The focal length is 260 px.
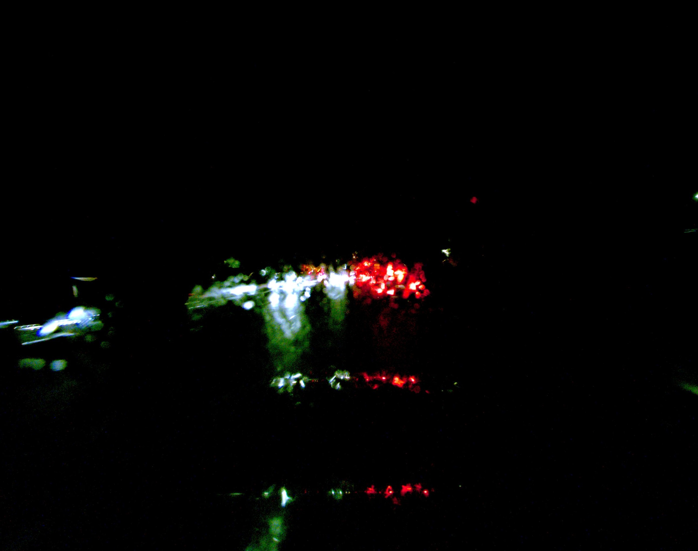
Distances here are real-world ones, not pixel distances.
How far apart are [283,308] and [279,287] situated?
11.9 metres

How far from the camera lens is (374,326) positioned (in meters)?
7.97

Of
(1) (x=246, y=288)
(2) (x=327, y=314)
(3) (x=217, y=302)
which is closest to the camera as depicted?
(2) (x=327, y=314)

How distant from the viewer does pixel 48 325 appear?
537cm

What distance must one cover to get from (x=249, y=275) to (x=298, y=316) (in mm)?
66076

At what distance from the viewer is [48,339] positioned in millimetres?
5340

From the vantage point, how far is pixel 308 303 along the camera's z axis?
556 inches

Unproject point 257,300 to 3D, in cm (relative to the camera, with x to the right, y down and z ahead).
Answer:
(-580, 159, 1576)

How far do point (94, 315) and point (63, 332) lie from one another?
0.54 metres

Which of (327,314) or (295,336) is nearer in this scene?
(295,336)

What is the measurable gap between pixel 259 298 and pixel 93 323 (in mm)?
11658

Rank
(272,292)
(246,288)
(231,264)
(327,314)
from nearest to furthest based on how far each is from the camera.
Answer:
(327,314)
(246,288)
(272,292)
(231,264)

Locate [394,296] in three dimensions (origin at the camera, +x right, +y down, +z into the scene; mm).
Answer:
(1976, 1076, 12840)

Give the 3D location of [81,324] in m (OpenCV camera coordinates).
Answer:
(-5.77, 1.06, 5.54)

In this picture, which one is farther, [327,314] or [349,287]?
[349,287]

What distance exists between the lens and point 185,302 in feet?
28.0

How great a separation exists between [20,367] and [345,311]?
28.0ft

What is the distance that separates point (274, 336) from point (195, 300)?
14.6ft

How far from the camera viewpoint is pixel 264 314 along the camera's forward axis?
1030 cm

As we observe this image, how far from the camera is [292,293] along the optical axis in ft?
78.6

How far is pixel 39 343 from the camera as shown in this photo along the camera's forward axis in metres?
5.30

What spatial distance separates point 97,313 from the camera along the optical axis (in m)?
5.78

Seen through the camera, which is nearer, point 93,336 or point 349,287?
point 93,336
